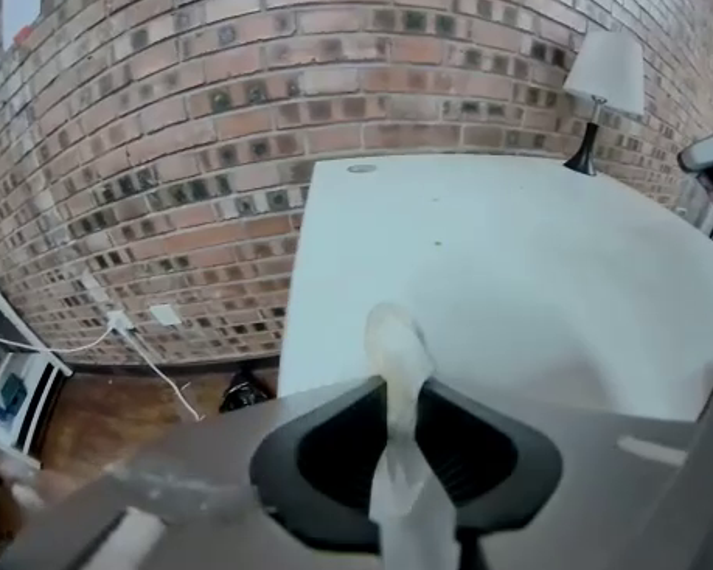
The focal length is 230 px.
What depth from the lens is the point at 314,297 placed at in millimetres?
180

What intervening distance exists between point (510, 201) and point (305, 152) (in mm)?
418

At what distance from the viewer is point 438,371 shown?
12.8cm

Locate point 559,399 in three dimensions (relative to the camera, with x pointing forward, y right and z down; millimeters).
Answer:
(100, 114, 71)

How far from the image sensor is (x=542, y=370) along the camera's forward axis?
11.5 cm

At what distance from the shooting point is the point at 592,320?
12.9cm

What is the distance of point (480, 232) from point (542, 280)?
0.084 m

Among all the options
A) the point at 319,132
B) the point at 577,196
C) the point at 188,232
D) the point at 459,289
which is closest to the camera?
the point at 459,289

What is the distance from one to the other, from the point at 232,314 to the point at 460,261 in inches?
30.19

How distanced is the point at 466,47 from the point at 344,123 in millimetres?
322

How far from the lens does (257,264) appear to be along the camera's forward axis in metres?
0.641

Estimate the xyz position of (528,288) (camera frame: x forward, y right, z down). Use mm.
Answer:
(163, 141, 5)

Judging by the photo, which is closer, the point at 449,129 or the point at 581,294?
the point at 581,294

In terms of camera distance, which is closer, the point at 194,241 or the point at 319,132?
the point at 319,132

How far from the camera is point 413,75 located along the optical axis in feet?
1.189

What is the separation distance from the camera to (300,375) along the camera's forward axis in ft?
0.449

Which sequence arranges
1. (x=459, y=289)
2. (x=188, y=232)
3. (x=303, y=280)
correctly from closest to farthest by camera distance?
1. (x=459, y=289)
2. (x=303, y=280)
3. (x=188, y=232)

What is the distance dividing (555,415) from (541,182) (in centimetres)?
42.9

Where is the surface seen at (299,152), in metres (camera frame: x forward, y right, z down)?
(0.461, -0.132, -0.281)

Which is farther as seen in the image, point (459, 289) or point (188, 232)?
point (188, 232)

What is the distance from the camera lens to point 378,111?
0.413 meters

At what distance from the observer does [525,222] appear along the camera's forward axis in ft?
0.759

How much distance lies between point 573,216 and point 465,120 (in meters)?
0.356
